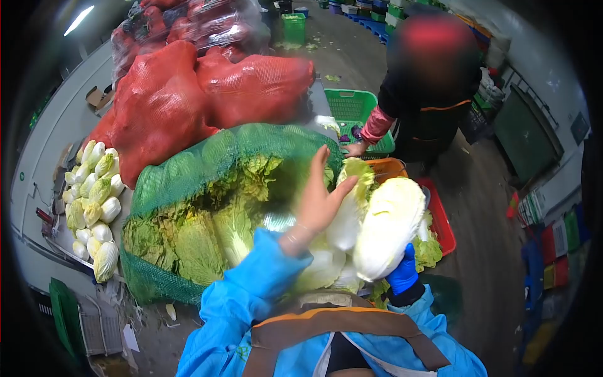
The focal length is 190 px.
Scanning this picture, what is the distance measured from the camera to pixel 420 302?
0.27 metres

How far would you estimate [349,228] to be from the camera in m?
0.40

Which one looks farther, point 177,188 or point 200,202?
point 200,202

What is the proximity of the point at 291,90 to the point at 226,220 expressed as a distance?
51.1 centimetres

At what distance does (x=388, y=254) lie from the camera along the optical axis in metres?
0.26

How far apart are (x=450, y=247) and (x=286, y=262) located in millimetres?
1359

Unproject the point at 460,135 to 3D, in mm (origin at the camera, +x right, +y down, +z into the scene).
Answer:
(2266, -703, 2024)

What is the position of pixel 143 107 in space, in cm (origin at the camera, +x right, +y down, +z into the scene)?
(-50.6, -24.3, 41.5)

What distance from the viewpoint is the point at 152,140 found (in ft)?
1.56

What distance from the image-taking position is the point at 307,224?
27.7cm

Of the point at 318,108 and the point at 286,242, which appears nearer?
the point at 286,242

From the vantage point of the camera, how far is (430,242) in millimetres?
708

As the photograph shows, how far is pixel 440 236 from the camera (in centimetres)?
117.7

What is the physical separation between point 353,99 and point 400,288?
4.557 feet

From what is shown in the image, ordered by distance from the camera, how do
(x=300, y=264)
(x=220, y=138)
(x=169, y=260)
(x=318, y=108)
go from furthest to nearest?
(x=318, y=108) → (x=220, y=138) → (x=169, y=260) → (x=300, y=264)

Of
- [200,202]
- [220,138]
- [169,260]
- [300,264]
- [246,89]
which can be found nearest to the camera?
[300,264]

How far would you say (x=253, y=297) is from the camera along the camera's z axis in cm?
24.4

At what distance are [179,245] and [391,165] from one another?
3.354ft

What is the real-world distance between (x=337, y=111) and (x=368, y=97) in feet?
0.91

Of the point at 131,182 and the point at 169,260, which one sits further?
the point at 131,182

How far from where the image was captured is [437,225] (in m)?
1.22

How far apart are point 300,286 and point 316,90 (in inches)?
34.50

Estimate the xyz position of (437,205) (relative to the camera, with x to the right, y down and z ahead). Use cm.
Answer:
(105.2, 16.4, 125.0)
